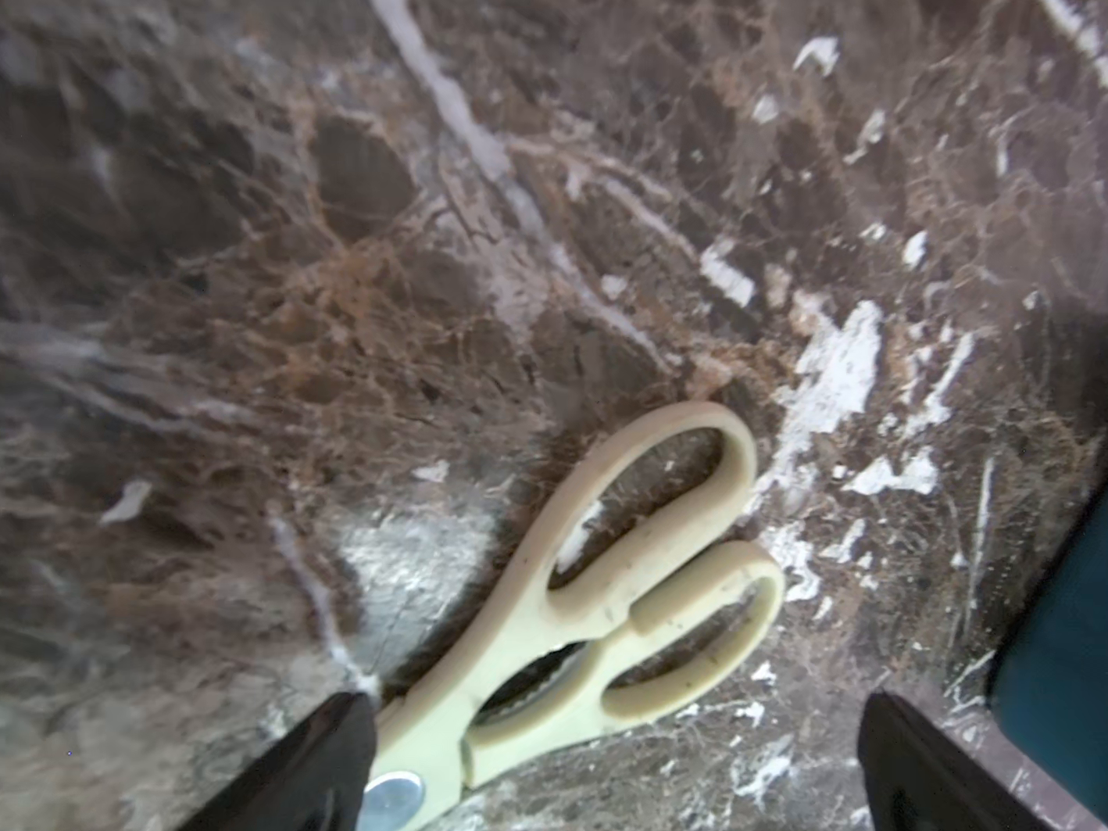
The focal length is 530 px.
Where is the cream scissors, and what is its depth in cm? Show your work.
Location: (659, 579)
Edges: (451, 807), (755, 452)
Apparent size = sqrt((755 - 451)^2 + (807 - 452)^2) = 467 px
Real size: about 11.3 cm
Depth = focal length * real size / apparent size = 530 * 11.3 / 467 = 12.8 cm
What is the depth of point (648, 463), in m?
0.13
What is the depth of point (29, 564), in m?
0.08
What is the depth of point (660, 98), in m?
0.11
